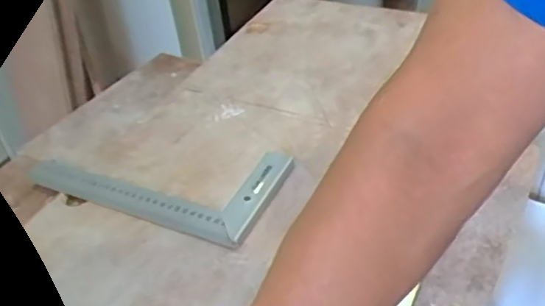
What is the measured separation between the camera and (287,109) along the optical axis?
716 millimetres

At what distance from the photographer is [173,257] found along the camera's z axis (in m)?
0.544

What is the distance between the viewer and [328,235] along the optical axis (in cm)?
29.5

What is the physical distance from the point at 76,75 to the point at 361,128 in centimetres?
139.8

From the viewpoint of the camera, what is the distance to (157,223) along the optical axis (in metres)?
0.579

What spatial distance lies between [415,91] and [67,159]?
563 mm

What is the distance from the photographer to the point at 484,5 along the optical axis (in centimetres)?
22.2

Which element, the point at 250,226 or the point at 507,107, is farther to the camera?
the point at 250,226

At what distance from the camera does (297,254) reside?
1.024 feet

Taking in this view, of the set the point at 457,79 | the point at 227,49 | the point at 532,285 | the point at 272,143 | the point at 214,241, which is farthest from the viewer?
the point at 532,285

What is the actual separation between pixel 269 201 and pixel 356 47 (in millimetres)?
358

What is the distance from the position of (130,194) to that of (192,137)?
11.6 cm

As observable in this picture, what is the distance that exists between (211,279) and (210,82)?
360 mm

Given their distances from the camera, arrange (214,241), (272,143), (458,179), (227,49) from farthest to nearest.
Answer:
1. (227,49)
2. (272,143)
3. (214,241)
4. (458,179)

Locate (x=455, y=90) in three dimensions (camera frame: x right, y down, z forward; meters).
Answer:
(0.081, -0.028, 0.240)

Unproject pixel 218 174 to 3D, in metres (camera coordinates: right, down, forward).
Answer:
(-0.063, 0.025, 0.635)

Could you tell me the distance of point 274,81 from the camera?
766 mm

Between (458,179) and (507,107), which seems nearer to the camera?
(507,107)

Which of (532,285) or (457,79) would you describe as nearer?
(457,79)

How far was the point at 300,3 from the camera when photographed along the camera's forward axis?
3.113ft

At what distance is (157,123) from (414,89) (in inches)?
19.93

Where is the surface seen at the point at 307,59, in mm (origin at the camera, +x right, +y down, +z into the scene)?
(52, -139, 809)

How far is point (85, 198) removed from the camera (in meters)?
0.617
